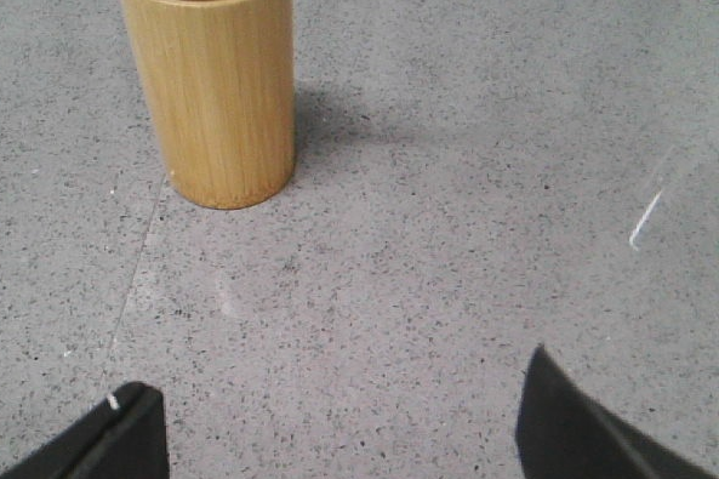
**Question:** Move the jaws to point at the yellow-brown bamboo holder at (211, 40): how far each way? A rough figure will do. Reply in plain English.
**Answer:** 2 inches to the left and 3 inches up to line up with the yellow-brown bamboo holder.

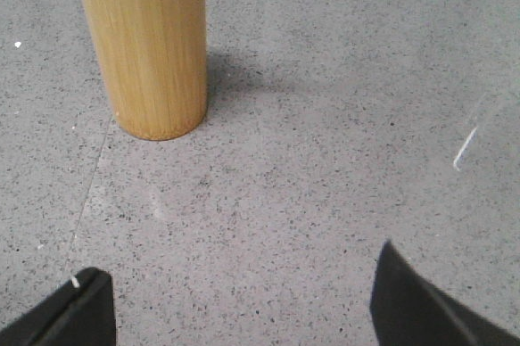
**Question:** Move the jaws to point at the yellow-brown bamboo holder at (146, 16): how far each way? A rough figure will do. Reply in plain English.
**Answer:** 2 inches to the left and 3 inches up to line up with the yellow-brown bamboo holder.

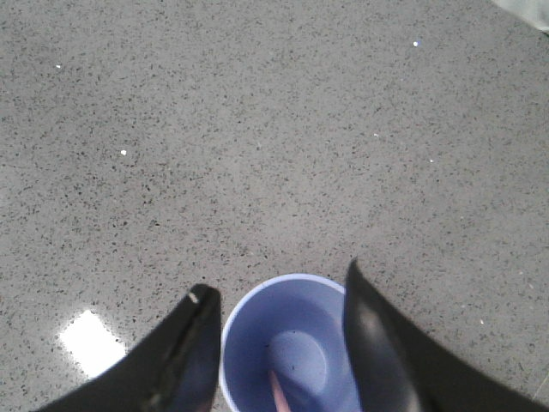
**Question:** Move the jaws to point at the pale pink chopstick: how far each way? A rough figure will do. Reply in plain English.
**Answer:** 0 inches to the left and 6 inches down to line up with the pale pink chopstick.

